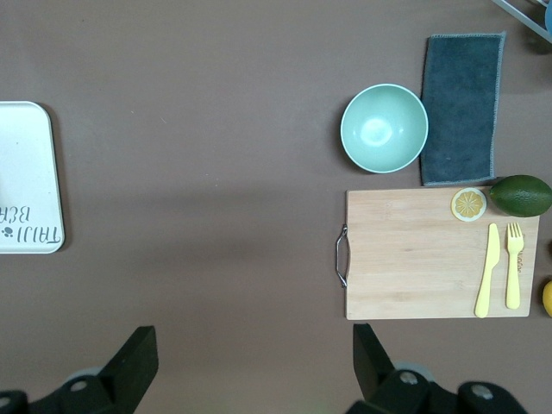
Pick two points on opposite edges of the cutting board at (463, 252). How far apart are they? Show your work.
Actual size ≈ 32.4 cm
Opposite edges: (349, 254), (534, 251)
Size in the image = √((534 - 349)² + (254 - 251)²) = 185 px
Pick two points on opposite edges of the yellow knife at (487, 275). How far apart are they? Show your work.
Actual size ≈ 16.6 cm
Opposite edges: (481, 317), (496, 227)
Size in the image = √((496 - 481)² + (317 - 227)²) = 91 px
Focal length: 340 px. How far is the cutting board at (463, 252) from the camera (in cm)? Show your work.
Depth = focal length · actual size / size in the image = 340 · 32.4 / 185 = 59.5 cm
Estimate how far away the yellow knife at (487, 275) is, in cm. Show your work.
Depth = focal length · actual size / size in the image = 340 · 16.6 / 91 = 62.0 cm
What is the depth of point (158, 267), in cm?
60.6
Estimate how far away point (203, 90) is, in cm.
55.4
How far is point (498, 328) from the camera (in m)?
0.61
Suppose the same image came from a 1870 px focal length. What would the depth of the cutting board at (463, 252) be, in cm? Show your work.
Depth = focal length · actual size / size in the image = 1870 · 32.4 / 185 = 327.5 cm
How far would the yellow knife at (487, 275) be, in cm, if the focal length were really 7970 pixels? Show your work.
Depth = focal length · actual size / size in the image = 7970 · 16.6 / 91 = 1453.9 cm
